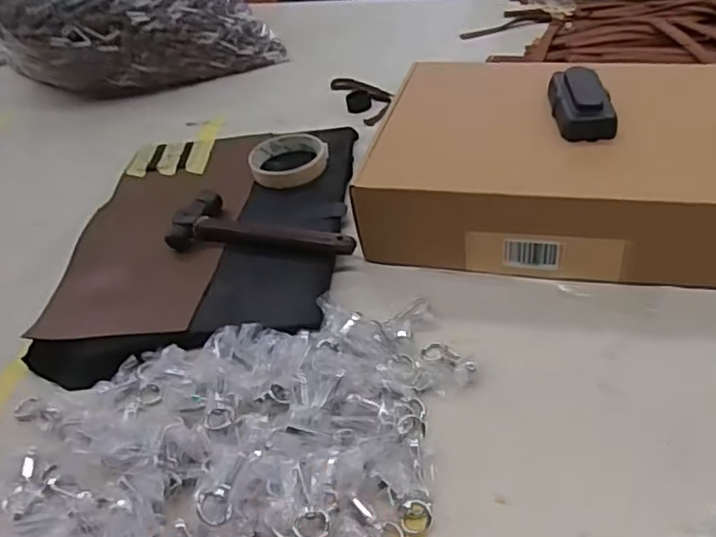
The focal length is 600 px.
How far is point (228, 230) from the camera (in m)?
0.591
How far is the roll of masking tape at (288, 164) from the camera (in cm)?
69.7
